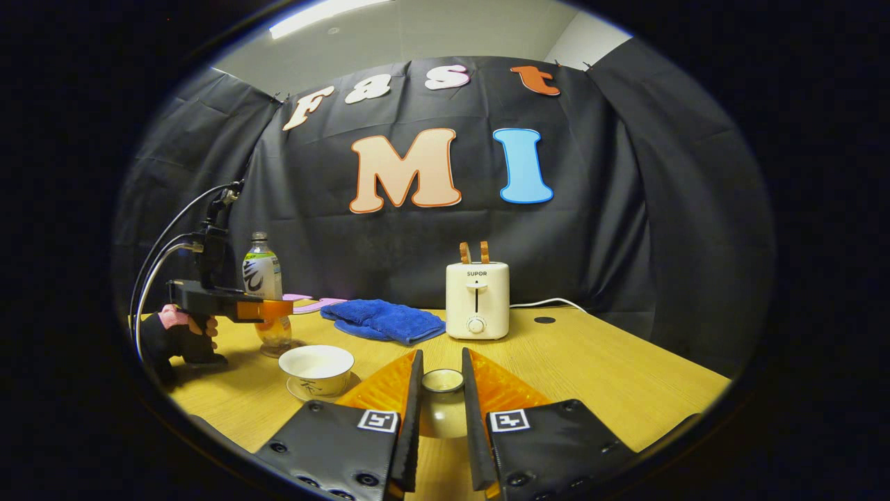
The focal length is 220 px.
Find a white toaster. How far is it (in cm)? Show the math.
Position in the image: (477, 282)
Edge pixels: (446, 300), (509, 300)
Size in the image = 509 - 446 = 63 px
Physical size ~ 12.5 cm
Depth = focal length * physical size / size in the image = 220 * 12.5 / 63 = 43.7 cm
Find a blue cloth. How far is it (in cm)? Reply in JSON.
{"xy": [372, 319], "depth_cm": 48.7}
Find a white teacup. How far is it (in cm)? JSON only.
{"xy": [316, 364], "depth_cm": 20.1}
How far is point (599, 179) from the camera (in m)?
0.588
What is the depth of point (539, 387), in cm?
21.8
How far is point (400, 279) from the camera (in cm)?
75.3
